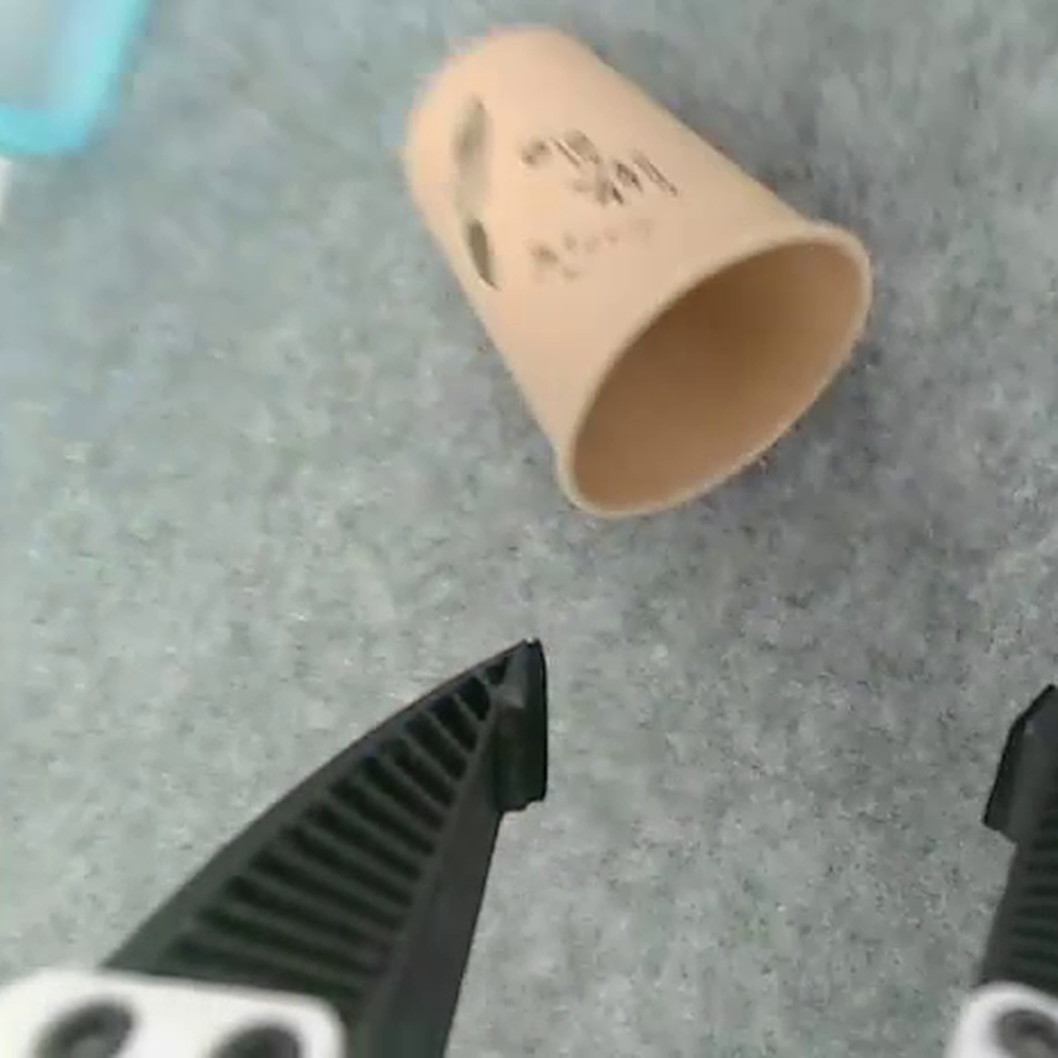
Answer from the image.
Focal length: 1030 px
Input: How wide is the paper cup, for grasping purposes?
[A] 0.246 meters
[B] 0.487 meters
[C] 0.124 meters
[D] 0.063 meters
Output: D
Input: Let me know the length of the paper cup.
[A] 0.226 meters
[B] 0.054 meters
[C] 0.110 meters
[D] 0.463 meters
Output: C
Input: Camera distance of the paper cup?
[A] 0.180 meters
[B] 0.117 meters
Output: A
